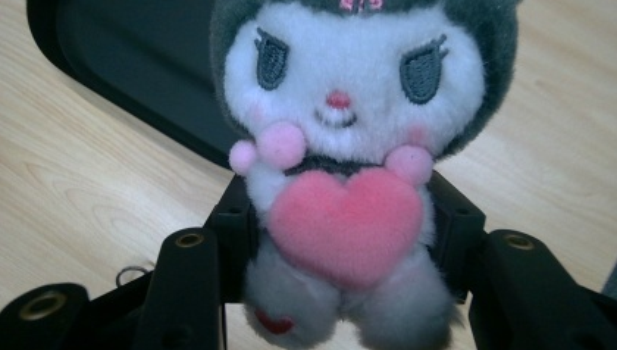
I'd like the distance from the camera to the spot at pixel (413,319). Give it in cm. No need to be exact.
Around 7 cm.
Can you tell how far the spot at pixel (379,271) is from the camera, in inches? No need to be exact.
Roughly 3 in.
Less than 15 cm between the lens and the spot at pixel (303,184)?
Yes
